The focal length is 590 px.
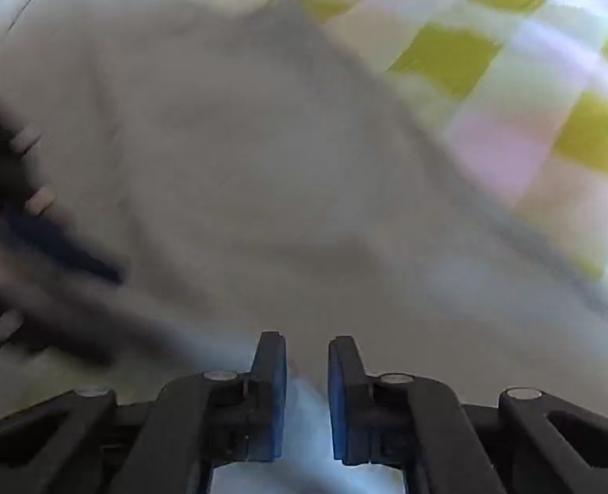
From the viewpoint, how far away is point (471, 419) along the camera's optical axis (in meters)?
0.089

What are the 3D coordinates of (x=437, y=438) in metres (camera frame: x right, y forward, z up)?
(0.019, 0.078, -0.027)

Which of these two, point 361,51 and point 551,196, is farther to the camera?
point 361,51

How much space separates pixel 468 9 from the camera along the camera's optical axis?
1.215ft

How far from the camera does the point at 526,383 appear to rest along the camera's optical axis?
22.3 cm

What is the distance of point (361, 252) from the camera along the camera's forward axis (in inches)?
10.32

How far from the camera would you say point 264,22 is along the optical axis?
349 millimetres

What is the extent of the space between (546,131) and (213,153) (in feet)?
0.595

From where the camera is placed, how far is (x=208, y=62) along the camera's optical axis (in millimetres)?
336

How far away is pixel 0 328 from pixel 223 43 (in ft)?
0.775

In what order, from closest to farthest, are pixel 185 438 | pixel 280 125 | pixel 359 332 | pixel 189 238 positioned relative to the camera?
pixel 185 438 → pixel 359 332 → pixel 189 238 → pixel 280 125

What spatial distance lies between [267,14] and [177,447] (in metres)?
0.328

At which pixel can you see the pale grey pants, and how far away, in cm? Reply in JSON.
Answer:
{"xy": [238, 168], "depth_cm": 28.9}

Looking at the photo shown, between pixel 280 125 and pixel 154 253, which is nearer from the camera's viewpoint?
pixel 154 253

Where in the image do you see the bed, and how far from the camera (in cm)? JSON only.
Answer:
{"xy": [577, 41], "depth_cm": 35.6}

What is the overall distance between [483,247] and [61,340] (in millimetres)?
181

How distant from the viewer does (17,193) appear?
209 millimetres

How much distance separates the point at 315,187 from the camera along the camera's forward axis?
0.919 feet

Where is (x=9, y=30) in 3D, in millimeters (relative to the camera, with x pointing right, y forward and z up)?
(-213, 366, 153)
